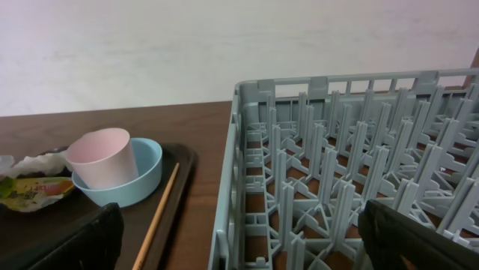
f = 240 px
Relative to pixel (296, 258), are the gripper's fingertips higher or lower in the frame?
higher

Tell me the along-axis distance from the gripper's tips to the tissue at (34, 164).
0.25 metres

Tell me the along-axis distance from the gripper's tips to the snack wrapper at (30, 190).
0.20 metres

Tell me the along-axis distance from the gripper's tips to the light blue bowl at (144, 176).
0.19 metres

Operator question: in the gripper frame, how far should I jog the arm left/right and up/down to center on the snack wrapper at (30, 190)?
left: 0.30 metres / down: 0.15 metres

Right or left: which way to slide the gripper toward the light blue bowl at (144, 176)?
left

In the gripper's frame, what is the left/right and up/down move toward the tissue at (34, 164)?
left: 0.32 metres / down: 0.13 metres

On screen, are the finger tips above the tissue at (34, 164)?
no

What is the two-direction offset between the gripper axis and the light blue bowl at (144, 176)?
left: 0.12 metres / down: 0.11 metres

